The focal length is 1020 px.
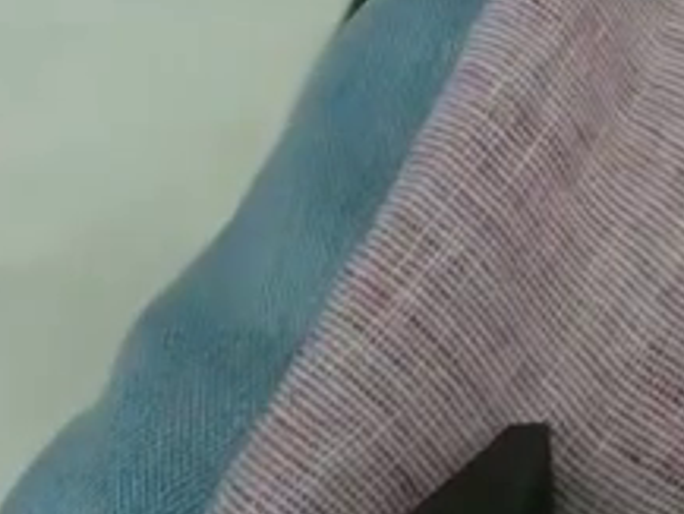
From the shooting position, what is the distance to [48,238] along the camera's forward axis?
0.21 metres

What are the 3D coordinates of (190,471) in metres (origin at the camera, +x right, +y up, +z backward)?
(-0.017, -0.026, -0.125)

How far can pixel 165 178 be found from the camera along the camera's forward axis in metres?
0.20

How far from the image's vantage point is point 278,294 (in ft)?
0.44

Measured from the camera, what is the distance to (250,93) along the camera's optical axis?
0.682 ft

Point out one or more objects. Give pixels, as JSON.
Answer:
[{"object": "pink cloth", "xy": [644, 364]}]

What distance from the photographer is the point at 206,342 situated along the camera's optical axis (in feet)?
0.44

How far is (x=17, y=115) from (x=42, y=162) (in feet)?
0.05

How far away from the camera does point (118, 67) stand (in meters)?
0.22

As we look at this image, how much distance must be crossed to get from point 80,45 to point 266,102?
0.05 metres

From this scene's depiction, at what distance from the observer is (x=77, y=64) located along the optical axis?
0.22 metres

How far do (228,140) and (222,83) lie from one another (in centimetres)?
1.4

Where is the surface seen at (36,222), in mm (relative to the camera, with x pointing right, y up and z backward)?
(-57, 6, -208)

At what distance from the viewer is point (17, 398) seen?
7.56 inches

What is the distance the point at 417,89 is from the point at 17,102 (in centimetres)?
11.0
